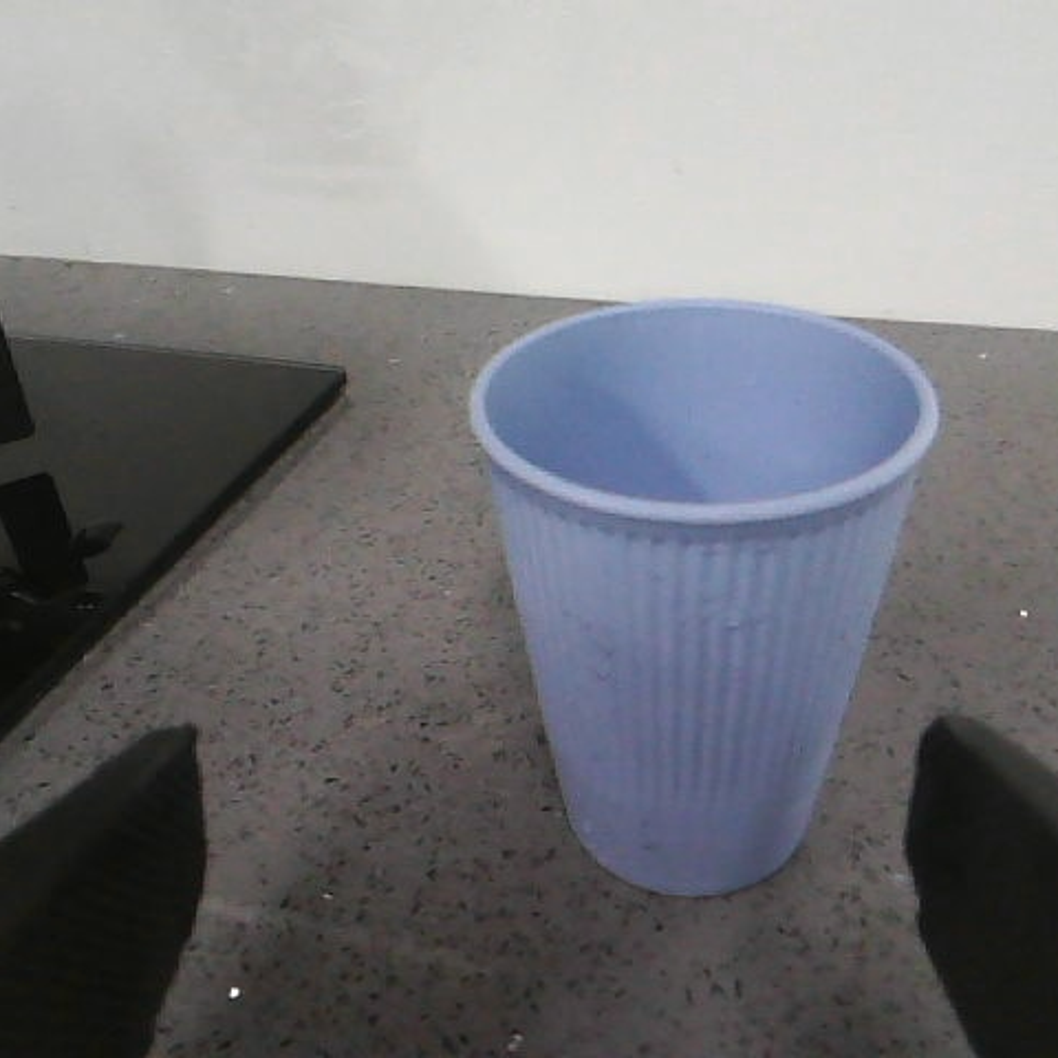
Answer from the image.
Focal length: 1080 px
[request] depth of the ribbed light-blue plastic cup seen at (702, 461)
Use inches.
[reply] 9.4 inches
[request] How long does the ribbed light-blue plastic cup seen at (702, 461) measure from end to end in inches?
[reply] 4.7 inches
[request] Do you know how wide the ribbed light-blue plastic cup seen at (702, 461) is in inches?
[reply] 2.7 inches
